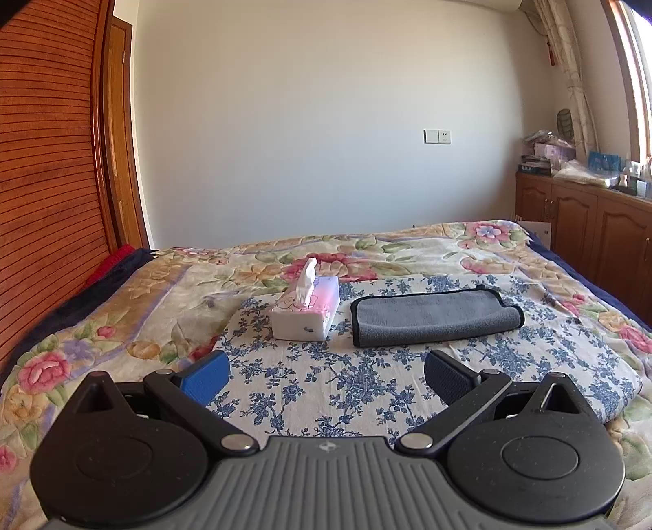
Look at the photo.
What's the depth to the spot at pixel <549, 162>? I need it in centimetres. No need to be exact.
~129 cm
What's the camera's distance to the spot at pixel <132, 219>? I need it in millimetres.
~1556 mm
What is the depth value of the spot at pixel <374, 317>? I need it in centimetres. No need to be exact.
~51 cm
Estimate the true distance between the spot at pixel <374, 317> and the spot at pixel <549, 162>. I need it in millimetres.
~1599 mm
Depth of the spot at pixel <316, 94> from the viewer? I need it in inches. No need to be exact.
~58 in
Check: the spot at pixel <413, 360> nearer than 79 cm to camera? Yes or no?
Yes
